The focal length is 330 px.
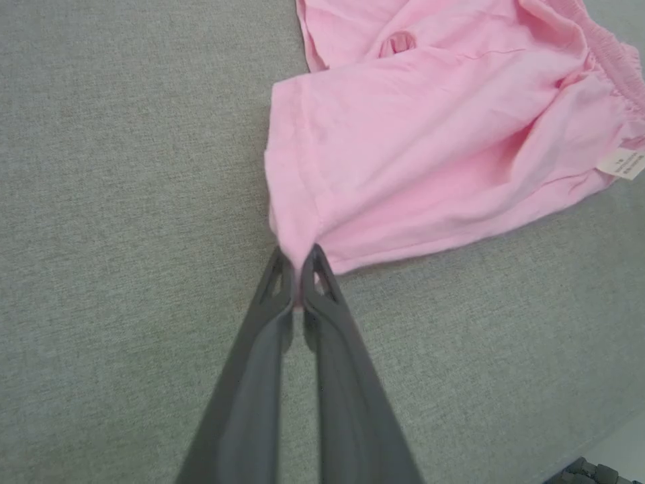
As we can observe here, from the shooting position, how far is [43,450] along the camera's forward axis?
0.386 feet

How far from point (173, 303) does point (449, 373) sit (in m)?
0.144

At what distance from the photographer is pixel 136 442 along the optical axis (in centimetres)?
12.9

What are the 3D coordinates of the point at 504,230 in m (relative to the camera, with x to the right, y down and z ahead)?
(0.103, -0.007, 0.196)

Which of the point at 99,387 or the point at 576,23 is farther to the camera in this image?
the point at 576,23

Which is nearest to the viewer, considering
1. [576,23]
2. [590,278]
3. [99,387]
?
[99,387]

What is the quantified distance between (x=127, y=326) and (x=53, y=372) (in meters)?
0.034

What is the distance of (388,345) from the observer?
171 millimetres

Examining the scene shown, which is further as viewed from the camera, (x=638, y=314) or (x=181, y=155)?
(x=638, y=314)

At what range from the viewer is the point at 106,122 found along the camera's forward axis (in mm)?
160

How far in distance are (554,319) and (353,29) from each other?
22.7 cm

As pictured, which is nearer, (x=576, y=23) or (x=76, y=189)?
(x=76, y=189)

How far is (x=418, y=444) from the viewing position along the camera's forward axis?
0.167 meters

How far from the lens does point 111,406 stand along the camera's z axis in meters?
0.128

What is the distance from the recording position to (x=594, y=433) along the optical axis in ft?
0.667

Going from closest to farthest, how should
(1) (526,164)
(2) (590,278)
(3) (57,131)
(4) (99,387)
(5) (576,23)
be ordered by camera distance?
(4) (99,387), (3) (57,131), (1) (526,164), (2) (590,278), (5) (576,23)

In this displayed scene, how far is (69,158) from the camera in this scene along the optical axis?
0.149m

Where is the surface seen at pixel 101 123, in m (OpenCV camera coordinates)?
(-0.118, -0.064, 0.159)

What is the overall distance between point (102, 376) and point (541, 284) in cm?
24.0

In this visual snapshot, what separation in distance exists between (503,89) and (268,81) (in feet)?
0.450

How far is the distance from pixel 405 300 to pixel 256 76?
0.159m

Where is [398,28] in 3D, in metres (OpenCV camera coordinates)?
(0.053, -0.150, 0.228)

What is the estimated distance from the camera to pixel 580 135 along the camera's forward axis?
0.717ft
